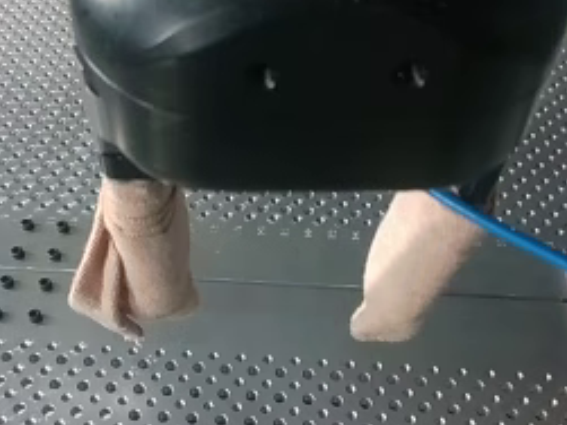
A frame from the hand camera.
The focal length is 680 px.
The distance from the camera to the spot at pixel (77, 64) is 0.721 meters.
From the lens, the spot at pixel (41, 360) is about 0.484 meters away.
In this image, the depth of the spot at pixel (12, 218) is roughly 0.573 meters.
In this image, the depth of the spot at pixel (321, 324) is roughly 0.520 meters.
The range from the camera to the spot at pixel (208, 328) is 0.510 meters.
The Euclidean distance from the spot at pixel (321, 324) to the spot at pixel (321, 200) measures 0.130 meters.
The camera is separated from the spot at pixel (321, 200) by 0.607 meters.
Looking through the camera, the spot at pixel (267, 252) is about 0.565 meters away.
